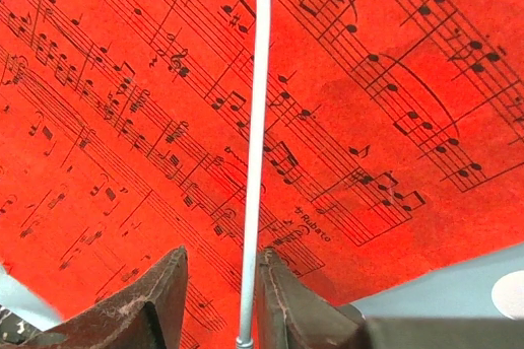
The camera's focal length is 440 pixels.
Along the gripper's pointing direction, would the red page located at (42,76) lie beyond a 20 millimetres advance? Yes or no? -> yes
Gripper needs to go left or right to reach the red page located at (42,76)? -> Left, that's it.
